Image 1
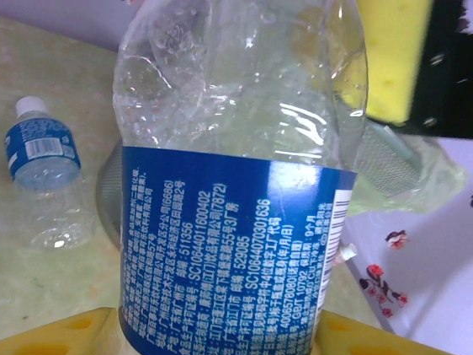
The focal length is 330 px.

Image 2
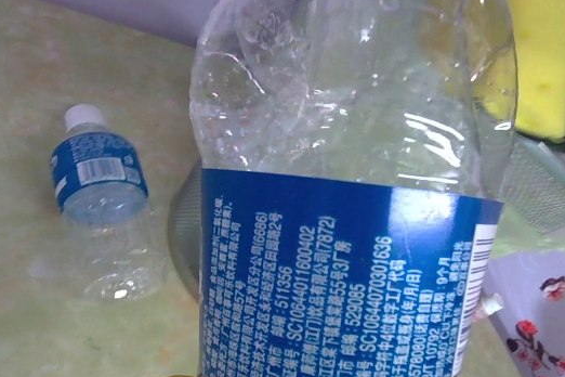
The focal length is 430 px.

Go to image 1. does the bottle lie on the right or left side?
Left
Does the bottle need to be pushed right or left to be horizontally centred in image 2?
Right
